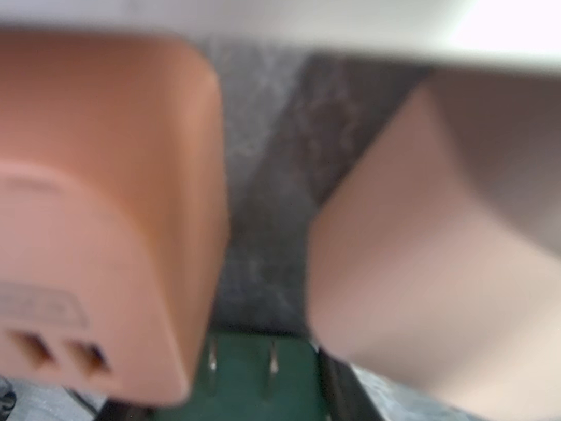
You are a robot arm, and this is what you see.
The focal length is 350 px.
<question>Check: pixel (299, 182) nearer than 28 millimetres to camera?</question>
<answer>No.</answer>
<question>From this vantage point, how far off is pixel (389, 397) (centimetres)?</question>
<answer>12.7</answer>
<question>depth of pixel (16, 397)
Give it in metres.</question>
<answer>0.176</answer>
